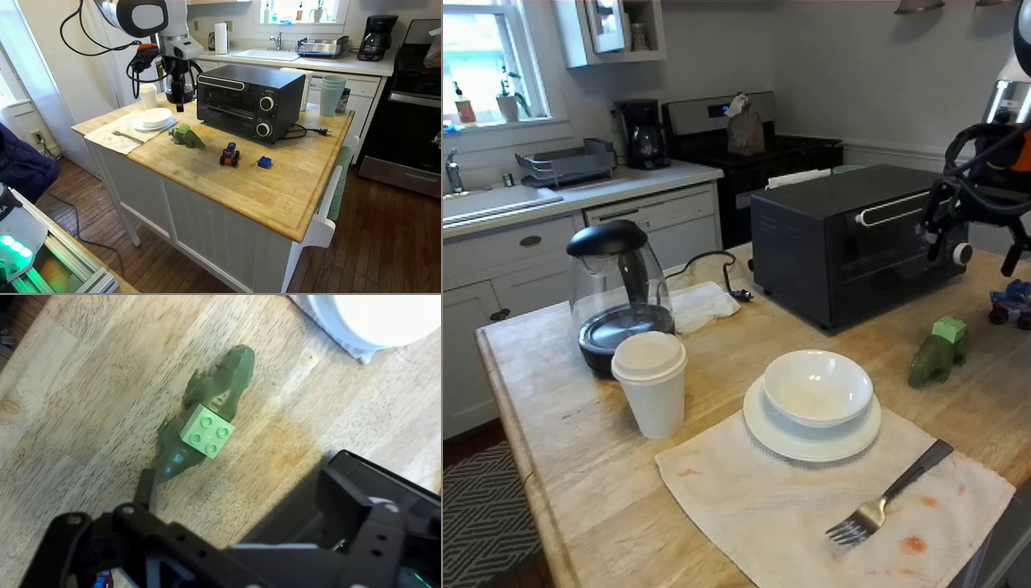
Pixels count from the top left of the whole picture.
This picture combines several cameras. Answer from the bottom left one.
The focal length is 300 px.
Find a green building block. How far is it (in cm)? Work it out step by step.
Position in the image: (207, 431)
Opposite edges: (187, 420), (224, 444)
Size in pixels = √((224 - 187)² + (444 - 420)²) = 44 px
Actual size ≈ 3.6 cm
Distance = focal length · actual size / size in pixels = 300 · 3.6 / 44 = 24.5 cm
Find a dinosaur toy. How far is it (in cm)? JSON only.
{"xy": [222, 387], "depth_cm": 25.0}
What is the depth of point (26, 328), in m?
1.057
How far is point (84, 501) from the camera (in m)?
0.317
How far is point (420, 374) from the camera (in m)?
0.335
